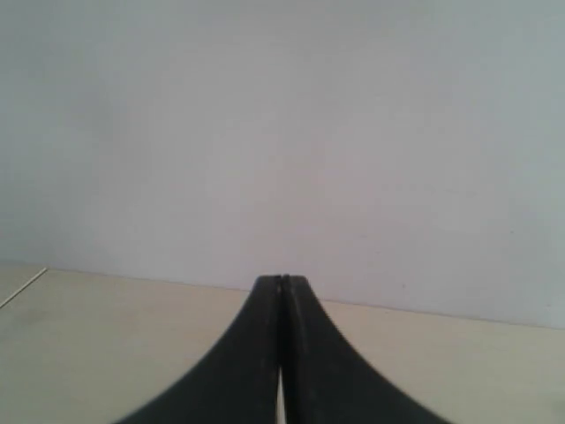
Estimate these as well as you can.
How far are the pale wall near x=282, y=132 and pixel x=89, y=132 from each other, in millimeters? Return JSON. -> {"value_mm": 280}
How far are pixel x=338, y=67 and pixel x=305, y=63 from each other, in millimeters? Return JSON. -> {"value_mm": 44}
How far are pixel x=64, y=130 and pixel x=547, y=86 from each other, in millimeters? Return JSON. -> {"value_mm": 666}
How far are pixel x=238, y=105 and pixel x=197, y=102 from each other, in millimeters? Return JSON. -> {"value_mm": 58}
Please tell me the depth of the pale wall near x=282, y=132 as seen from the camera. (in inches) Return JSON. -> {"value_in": 24.2}
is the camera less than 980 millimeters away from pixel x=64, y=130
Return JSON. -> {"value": true}
